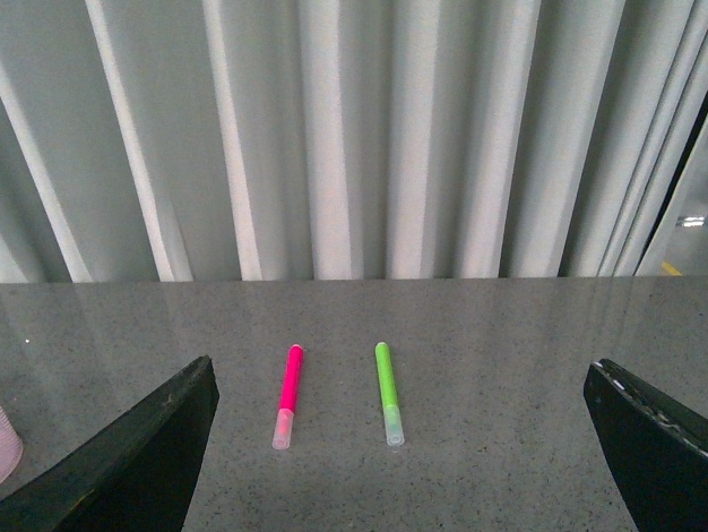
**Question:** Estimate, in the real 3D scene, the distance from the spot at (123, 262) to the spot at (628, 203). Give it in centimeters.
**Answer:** About 74.9 centimeters

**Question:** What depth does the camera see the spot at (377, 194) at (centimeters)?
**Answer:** About 65.8 centimeters

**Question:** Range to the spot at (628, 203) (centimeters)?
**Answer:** About 60.8 centimeters

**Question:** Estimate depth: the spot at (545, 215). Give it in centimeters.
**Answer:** About 62.8 centimeters

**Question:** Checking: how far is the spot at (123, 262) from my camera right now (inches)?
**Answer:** About 27.9 inches

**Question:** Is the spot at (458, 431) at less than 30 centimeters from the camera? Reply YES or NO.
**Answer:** NO

